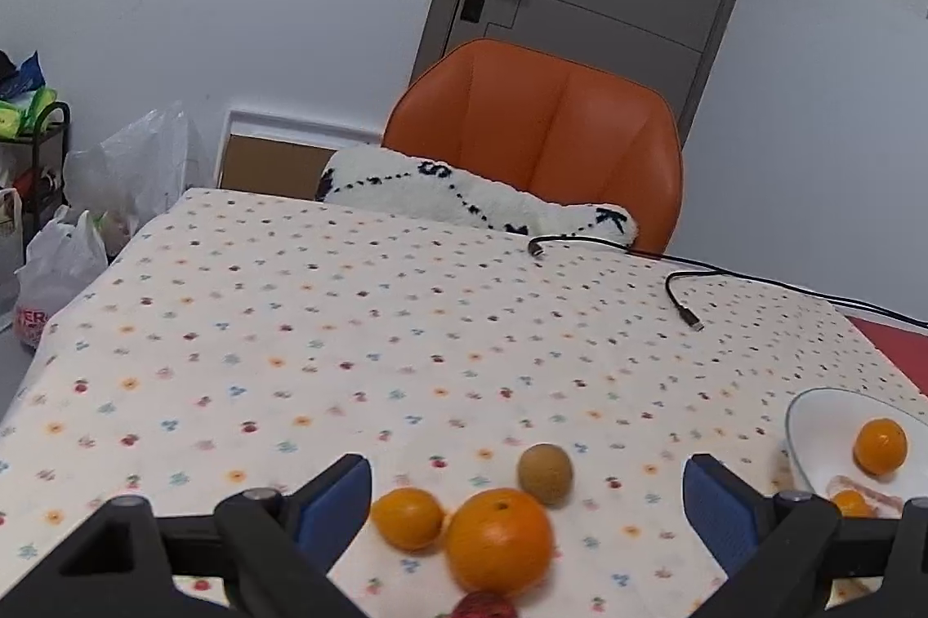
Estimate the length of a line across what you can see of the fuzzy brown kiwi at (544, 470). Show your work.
Physical size ≈ 2.7 cm
Edge pixels: (522, 455), (571, 490)
Size in the image = √((571 - 522)² + (490 - 455)²) = 60 px
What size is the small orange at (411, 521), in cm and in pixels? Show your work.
Physical size ≈ 2.7 cm
Edge pixels: (390, 491), (431, 549)
Size in the image = √((431 - 390)² + (549 - 491)²) = 71 px
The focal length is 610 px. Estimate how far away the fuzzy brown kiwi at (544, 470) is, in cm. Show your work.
Depth = focal length × physical size / size in the image = 610 × 2.7 / 60 = 27.4 cm
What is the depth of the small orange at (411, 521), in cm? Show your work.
Depth = focal length × physical size / size in the image = 610 × 2.7 / 71 = 23.2 cm
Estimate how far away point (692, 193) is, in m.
1.791
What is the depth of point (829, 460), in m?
0.352
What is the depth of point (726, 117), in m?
1.661
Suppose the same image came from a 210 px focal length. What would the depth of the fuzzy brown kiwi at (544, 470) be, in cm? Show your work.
Depth = focal length × physical size / size in the image = 210 × 2.7 / 60 = 9.4 cm
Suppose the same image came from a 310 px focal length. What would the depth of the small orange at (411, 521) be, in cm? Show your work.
Depth = focal length × physical size / size in the image = 310 × 2.7 / 71 = 11.8 cm
